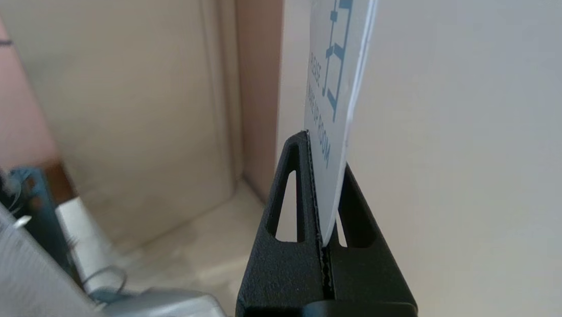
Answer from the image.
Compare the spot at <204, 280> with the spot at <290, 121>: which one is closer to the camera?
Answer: spot at <290, 121>
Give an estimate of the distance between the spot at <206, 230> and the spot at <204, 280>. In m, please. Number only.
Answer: 0.166
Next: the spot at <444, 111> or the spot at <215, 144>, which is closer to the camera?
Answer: spot at <444, 111>
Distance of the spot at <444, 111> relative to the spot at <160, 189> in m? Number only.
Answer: 0.815
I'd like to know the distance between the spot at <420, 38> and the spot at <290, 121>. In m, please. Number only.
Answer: 0.282
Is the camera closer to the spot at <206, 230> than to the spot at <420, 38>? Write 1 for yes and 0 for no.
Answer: 0
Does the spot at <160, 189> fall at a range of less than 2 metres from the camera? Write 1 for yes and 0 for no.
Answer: 1
